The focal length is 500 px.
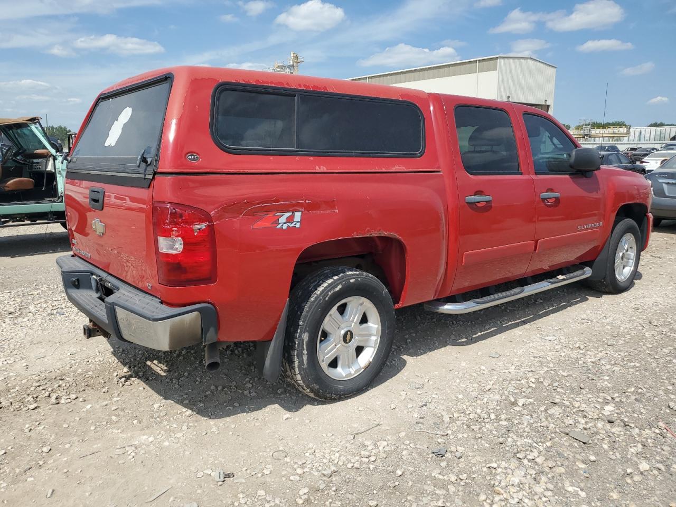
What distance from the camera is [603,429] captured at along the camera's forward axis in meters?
2.96

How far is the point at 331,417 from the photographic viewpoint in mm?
3111

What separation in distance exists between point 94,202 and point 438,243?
2.30 meters

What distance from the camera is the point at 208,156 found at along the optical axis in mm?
2600

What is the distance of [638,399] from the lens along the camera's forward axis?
3.30m

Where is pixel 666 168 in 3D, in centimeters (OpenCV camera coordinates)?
(656, -169, 1004)

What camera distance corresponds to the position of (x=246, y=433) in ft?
9.66

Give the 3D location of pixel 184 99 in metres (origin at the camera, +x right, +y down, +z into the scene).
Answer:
(-0.80, -0.80, 2.60)

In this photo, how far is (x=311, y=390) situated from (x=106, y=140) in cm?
216

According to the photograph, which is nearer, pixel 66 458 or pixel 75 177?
pixel 66 458

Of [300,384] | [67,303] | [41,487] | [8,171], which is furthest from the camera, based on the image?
[8,171]

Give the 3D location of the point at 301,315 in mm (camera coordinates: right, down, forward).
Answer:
(-216, 363, 2959)

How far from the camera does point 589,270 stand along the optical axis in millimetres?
5094

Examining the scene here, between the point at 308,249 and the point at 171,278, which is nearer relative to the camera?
the point at 171,278

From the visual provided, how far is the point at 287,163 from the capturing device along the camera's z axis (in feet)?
9.40

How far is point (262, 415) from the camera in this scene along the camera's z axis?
313 cm

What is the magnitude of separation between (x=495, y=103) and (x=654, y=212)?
719 centimetres

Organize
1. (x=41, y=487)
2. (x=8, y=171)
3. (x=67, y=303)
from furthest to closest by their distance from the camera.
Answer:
(x=8, y=171) > (x=67, y=303) > (x=41, y=487)

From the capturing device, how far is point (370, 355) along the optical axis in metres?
3.39

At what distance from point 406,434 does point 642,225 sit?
14.7ft

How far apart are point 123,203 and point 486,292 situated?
3.71 metres

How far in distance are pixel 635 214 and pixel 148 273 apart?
5.45m
